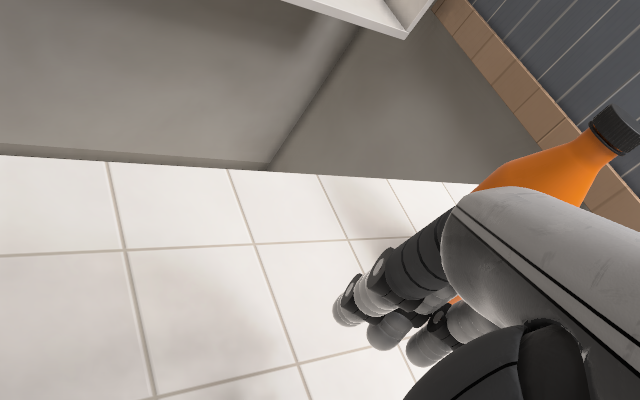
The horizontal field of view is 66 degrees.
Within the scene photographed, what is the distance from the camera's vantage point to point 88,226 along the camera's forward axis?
32.5cm

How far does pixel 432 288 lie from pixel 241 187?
0.256m

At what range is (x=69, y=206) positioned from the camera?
327 mm

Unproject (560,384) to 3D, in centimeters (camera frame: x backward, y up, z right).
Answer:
(-8.8, -3.3, 4.3)

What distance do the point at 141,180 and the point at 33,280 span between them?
11.1 cm

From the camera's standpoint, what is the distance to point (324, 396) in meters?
0.336

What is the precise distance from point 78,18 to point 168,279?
1.027m

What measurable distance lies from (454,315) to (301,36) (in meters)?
1.282

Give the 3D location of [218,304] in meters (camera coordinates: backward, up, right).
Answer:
(-0.339, -0.072, -0.070)

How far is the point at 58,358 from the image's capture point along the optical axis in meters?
0.266

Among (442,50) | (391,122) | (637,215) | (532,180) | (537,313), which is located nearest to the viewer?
(537,313)

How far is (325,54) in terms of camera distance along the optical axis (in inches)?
59.35

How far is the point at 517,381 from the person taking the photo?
0.304 ft

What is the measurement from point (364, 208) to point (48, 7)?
970 mm

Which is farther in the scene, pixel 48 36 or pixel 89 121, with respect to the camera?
pixel 89 121

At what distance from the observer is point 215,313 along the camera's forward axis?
0.333m

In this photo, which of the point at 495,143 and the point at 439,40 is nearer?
the point at 495,143

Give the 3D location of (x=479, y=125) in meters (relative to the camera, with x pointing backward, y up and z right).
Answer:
(-1.145, 0.174, 0.374)

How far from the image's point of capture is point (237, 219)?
39.7cm

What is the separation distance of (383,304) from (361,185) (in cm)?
29.7

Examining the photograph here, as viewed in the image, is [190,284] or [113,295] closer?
[113,295]

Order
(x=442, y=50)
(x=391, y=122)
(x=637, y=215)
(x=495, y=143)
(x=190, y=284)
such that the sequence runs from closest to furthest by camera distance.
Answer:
1. (x=190, y=284)
2. (x=637, y=215)
3. (x=495, y=143)
4. (x=442, y=50)
5. (x=391, y=122)

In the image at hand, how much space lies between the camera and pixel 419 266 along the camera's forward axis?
0.193 meters
